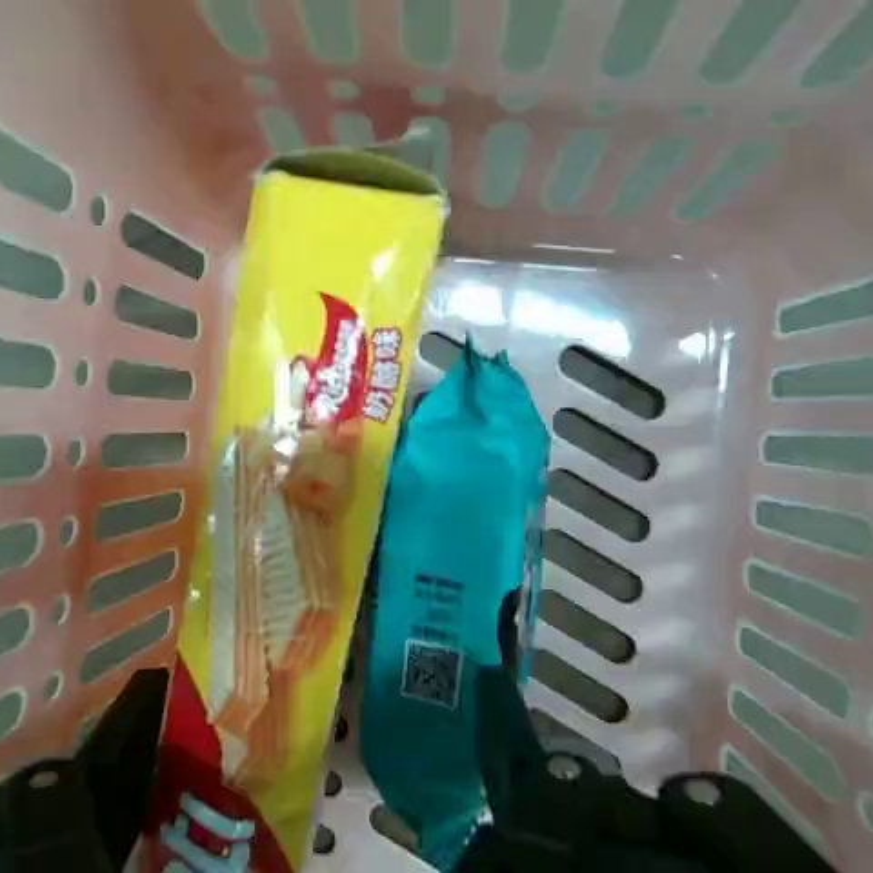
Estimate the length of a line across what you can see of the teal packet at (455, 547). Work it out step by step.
Actual span ≈ 11.3 cm
Endpoints: (402, 818), (493, 356)
Span in the image = √((493 - 402)² + (818 - 356)²) = 471 px
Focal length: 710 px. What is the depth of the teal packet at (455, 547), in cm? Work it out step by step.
Distance from the camera = focal length · actual span / span in the image = 710 · 11.3 / 471 = 17.0 cm
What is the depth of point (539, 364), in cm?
20.6
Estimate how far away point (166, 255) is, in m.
0.172
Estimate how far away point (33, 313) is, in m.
0.122
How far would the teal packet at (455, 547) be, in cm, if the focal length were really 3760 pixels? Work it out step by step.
Distance from the camera = focal length · actual span / span in the image = 3760 · 11.3 / 471 = 90.2 cm
